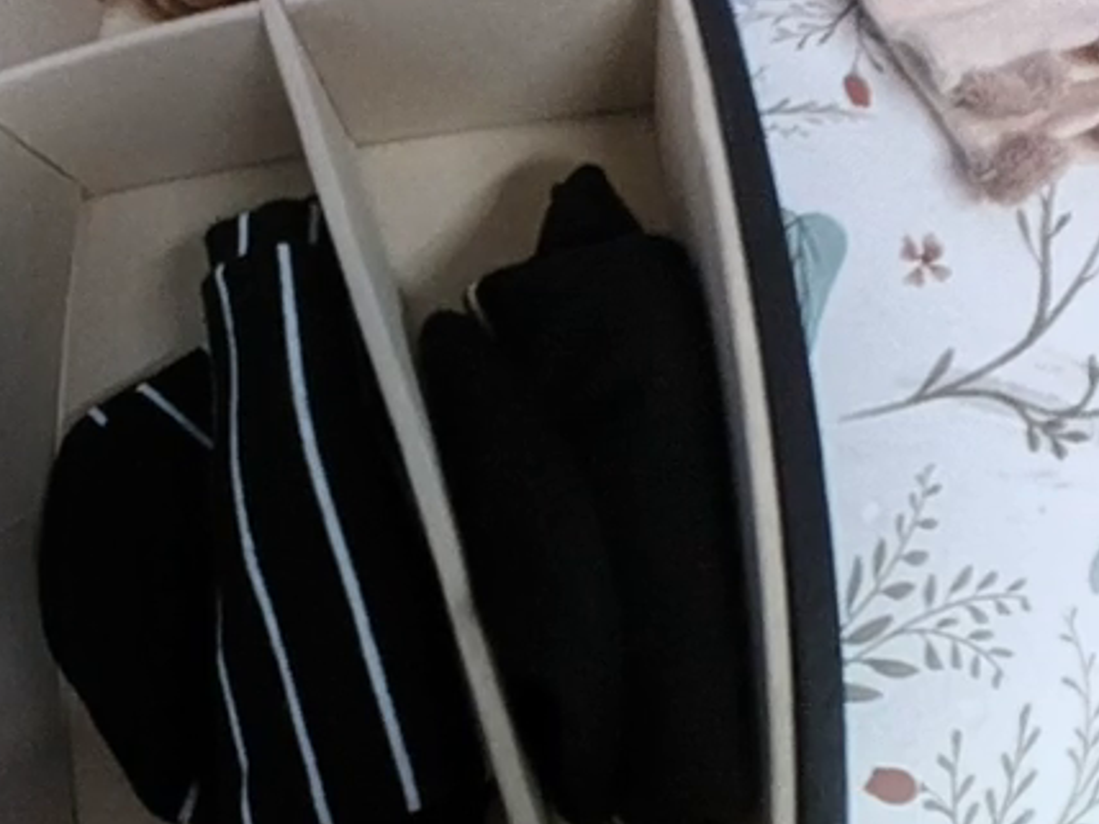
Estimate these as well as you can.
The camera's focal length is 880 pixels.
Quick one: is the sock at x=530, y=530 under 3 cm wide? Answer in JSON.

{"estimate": true}

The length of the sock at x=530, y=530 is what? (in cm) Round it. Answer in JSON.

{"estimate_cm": 7}

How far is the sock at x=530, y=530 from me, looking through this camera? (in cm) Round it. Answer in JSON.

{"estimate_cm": 10}

